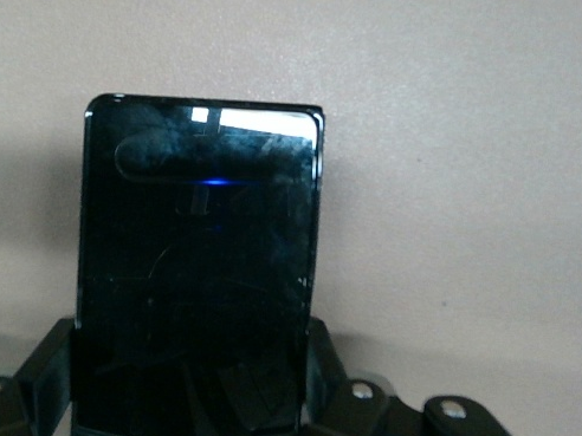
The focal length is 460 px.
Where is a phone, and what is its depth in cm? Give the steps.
Position in the image: (201, 189)
Opposite edges: (80, 271), (311, 283)
Size in the image = √((311 − 80)² + (283 − 271)²) = 231 px
Real size ≈ 6.9 cm
Depth = focal length × real size ÷ size in the image = 460 × 6.9 ÷ 231 = 13.7 cm
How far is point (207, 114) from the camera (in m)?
0.132
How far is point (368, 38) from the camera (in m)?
0.145
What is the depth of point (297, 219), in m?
0.134
